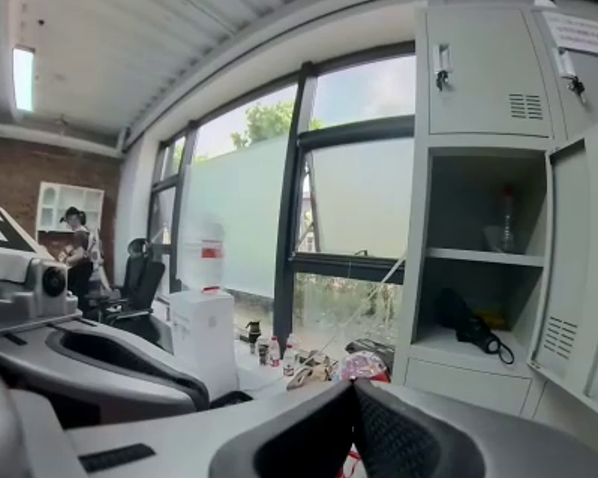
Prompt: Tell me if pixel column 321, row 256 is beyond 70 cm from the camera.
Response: Yes

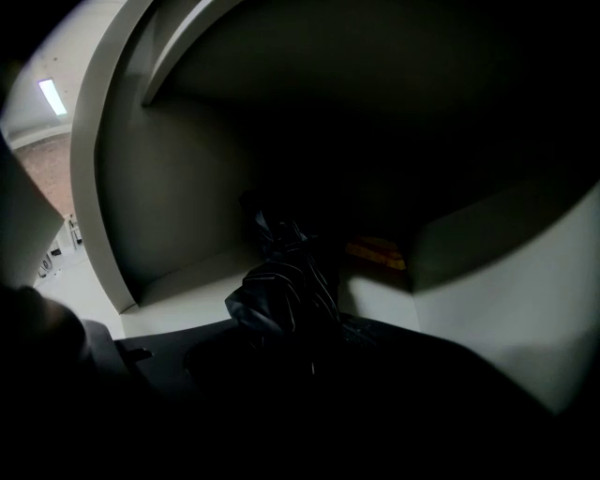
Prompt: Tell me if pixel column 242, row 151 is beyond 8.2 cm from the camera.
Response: Yes

